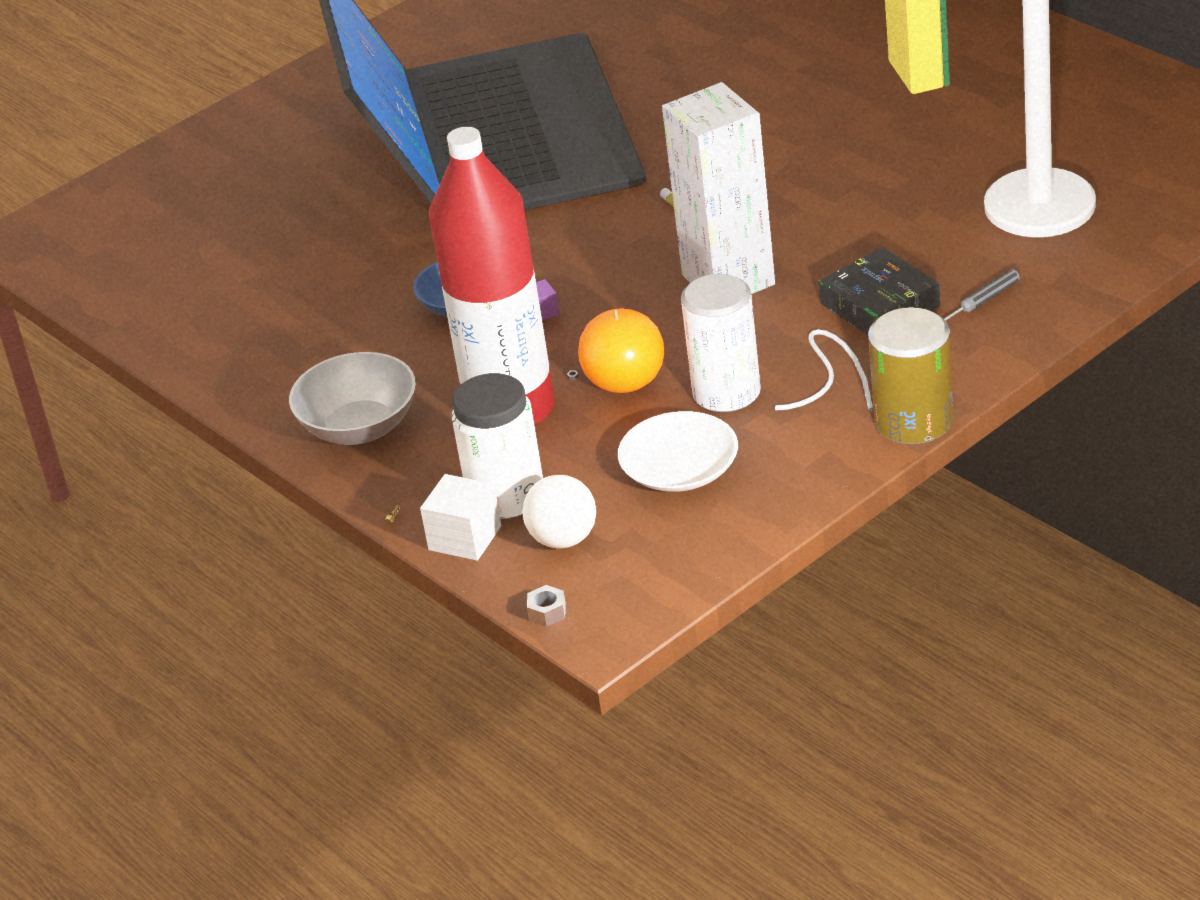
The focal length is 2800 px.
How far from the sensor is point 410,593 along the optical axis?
12.242 ft

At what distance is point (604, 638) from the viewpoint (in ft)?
8.063

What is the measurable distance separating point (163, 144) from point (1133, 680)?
134.1 centimetres

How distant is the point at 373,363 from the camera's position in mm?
2756

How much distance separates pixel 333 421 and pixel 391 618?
990 mm

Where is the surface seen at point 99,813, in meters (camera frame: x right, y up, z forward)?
(-0.621, -0.451, 3.477)

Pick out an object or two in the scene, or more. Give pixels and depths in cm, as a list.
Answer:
- box (719, 187): 273.5 cm
- laptop (500, 93): 316.1 cm

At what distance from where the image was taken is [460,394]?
255.1 cm

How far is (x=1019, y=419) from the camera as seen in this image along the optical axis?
3.623 meters

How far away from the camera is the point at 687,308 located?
2.622m

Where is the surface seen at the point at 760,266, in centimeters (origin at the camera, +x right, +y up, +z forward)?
(16.1, 18.4, 281.5)

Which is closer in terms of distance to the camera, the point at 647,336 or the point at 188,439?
the point at 647,336

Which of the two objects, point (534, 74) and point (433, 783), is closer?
point (534, 74)

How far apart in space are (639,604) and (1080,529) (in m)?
1.298

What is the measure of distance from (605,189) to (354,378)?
401 mm

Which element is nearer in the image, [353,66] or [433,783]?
[353,66]

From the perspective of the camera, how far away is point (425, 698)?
3.570m

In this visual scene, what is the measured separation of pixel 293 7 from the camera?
16.404 ft
